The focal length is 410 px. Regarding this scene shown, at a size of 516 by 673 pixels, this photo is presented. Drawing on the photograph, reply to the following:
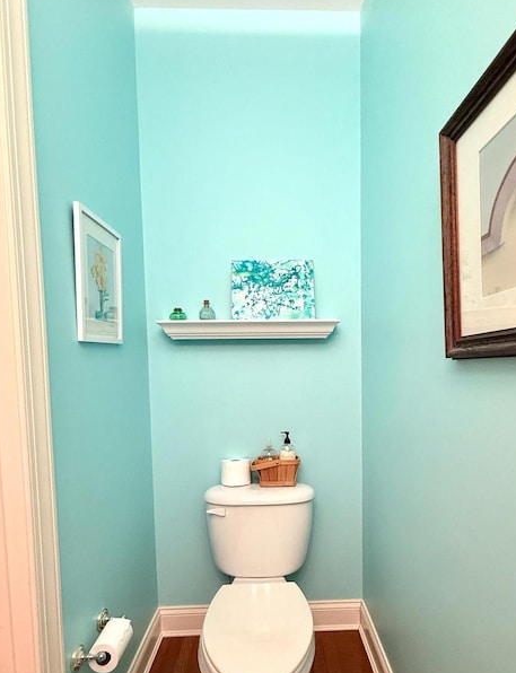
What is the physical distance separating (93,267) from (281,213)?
840mm

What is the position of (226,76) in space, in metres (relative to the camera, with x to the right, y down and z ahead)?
(-0.12, -1.03, 1.80)

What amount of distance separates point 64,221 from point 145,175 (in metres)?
0.75

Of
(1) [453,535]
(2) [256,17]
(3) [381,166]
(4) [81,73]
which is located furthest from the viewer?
(2) [256,17]

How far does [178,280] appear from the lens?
178cm

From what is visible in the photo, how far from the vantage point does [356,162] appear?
1.79m

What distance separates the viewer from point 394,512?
4.31 ft

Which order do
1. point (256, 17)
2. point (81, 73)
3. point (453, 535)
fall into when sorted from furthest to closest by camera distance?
point (256, 17), point (81, 73), point (453, 535)

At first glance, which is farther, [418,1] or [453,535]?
[418,1]

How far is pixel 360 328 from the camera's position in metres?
1.75

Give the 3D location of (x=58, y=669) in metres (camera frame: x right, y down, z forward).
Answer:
(-0.46, 0.77, 0.89)

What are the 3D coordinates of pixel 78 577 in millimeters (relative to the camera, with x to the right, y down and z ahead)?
(-473, 639, 1041)

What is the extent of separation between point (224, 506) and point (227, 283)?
2.96ft

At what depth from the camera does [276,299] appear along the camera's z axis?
173cm

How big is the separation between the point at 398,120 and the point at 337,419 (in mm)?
1107

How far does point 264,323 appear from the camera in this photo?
161cm

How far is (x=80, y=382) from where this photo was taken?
1147 mm

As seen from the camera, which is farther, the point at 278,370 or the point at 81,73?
the point at 278,370

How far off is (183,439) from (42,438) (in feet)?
2.86

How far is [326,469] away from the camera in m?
1.72

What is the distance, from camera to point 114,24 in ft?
5.20

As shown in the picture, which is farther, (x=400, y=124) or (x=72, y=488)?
(x=400, y=124)

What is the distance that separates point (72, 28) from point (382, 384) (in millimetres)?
1409
